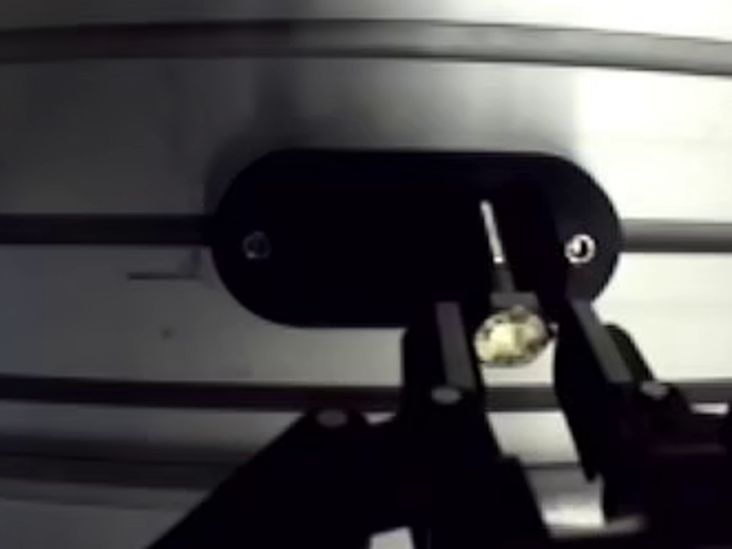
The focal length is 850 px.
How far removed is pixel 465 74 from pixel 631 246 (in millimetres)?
69

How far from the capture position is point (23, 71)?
0.200m

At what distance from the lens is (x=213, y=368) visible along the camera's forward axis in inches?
9.19

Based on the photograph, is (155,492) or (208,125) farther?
(155,492)

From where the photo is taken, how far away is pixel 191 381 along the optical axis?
23.5cm

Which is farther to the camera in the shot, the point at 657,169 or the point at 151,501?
the point at 151,501

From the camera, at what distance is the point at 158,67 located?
0.201 m

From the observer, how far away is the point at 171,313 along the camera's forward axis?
227mm

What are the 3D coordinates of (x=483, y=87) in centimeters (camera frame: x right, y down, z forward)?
(2.9, -4.6, 20.5)

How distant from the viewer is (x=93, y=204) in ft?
0.702

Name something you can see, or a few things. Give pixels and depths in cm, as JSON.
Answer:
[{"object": "black oval plate", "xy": [341, 242], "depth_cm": 20.8}]

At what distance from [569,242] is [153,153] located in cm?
10.7

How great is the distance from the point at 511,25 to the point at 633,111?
0.039 meters

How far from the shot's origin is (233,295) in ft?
0.699

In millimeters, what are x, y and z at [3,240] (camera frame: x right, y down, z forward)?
(-101, -9, 221)

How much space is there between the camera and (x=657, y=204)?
0.715ft

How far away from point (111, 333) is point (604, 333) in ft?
0.445

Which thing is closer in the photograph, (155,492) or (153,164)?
(153,164)
